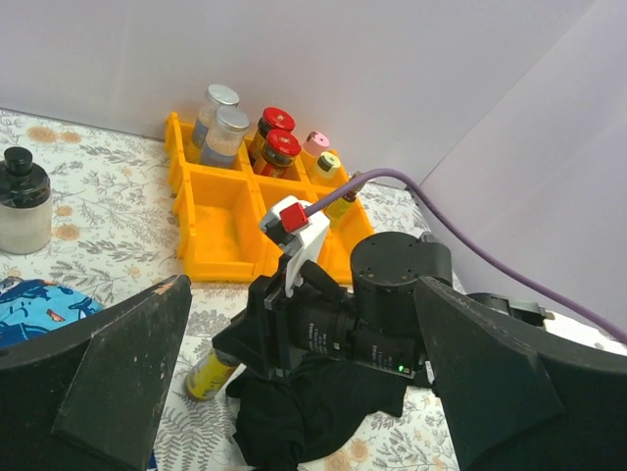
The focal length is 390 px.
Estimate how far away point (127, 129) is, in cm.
72.8
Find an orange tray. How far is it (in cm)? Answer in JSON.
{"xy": [220, 203], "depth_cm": 68.6}
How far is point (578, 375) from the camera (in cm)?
6.0
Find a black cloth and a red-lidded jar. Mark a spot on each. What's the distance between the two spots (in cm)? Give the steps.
Black cloth: at (297, 417), depth ≈ 47.0 cm
Red-lidded jar: at (281, 147), depth ≈ 66.9 cm
Gap in the image plane ≈ 37.9 cm
Depth gap = 66.9 - 47.0 = 19.9 cm
Total distance = √(gap in the image plane² + depth gap²) = √(37.9² + 19.9²) = 42.8 cm
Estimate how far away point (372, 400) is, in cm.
58.1
